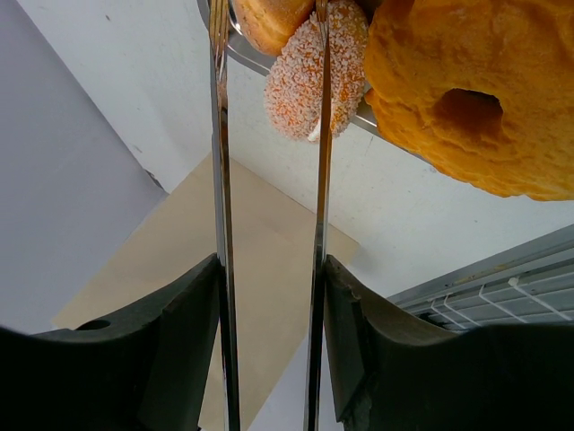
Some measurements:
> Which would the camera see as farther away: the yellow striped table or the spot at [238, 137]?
no yellow striped table in this image
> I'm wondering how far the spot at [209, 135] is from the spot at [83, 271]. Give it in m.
0.725
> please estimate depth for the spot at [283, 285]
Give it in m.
0.498
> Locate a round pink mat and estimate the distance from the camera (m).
round pink mat not found
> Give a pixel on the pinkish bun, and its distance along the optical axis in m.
[309, 76], 0.204 m
